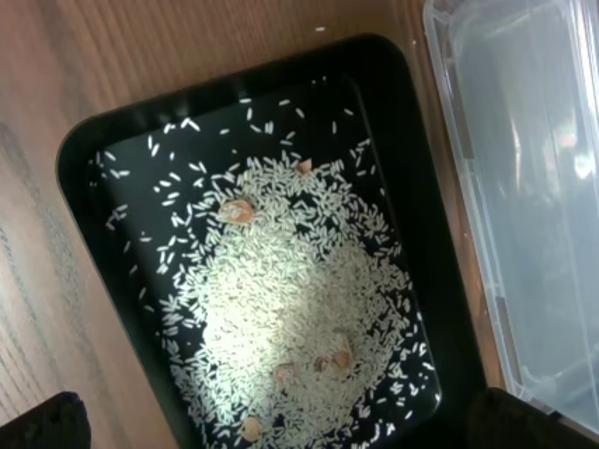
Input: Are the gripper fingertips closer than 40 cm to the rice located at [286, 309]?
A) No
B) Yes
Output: B)
